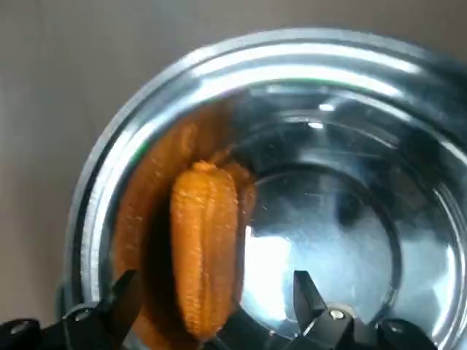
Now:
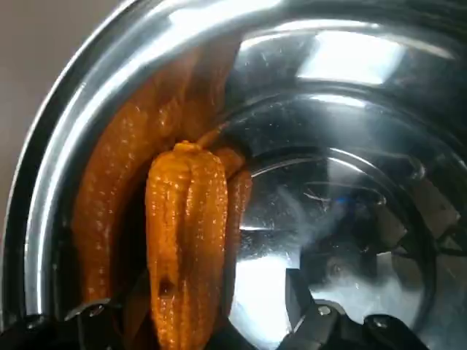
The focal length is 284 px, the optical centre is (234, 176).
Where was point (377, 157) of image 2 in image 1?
[354, 169]
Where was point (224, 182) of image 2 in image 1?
[235, 194]
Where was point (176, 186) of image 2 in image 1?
[198, 199]
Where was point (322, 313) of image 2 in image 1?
on the gripper
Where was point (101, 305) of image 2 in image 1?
on the gripper
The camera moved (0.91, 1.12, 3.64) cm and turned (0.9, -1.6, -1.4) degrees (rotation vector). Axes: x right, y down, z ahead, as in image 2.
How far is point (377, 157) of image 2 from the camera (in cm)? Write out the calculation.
In image 1: (354, 169)
Lens distortion: small
Without the rotation = (354, 169) rotated by (-0.9, 1.6, 1.4) degrees = (364, 176)
Disparity in y = 176 - 157 = 19 px
Pixels from centre = 176 - 176 = 0 px
Depth = (focal length * move down - pixels from centre * move ahead) / disparity = (284 * 1.12 - 0 * 3.64) / 19 = (318.08 - 0) / 19 = 318.08 / 19 = 16.7 cm
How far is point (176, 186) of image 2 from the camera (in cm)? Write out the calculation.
In image 1: (198, 199)
Lens distortion: small
Without the rotation = (198, 199) rotated by (-0.9, 1.6, 1.4) degrees = (205, 203)
Disparity in x = 205 - 176 = 29 px
Pixels from centre = 205 - 234 = -29 px
Depth = (focal length * move right - pixels from centre * move ahead) / disparity = (284 * 0.91 - (-29) * 3.64) / 29 = (258.44 - (-105.56)) / 29 = 364 / 29 = 12.6 cm
